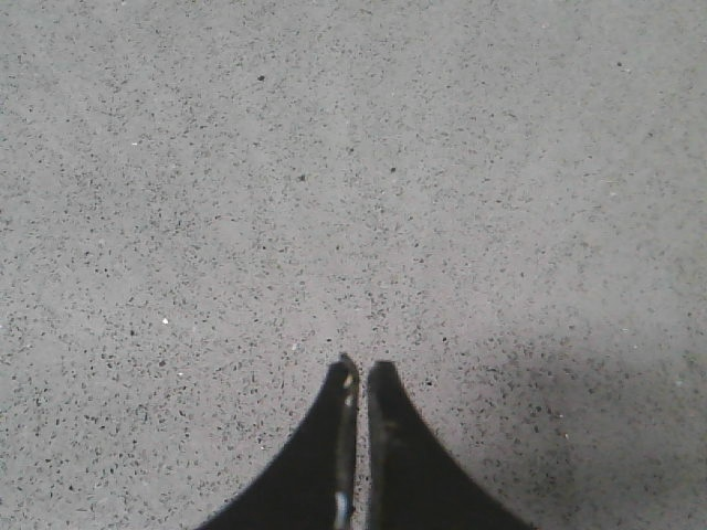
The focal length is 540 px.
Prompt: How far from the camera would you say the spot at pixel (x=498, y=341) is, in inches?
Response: About 12.0 in from the camera.

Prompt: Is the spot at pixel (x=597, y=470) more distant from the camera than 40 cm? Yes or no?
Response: No.

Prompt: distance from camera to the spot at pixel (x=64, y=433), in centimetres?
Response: Maybe 29.4 cm.

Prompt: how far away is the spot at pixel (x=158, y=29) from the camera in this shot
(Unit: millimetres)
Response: The spot at pixel (x=158, y=29) sits about 427 mm away.

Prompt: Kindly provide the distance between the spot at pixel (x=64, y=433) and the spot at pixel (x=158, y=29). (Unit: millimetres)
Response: Estimated: 303 mm.

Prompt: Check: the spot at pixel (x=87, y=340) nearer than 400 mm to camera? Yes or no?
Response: Yes.

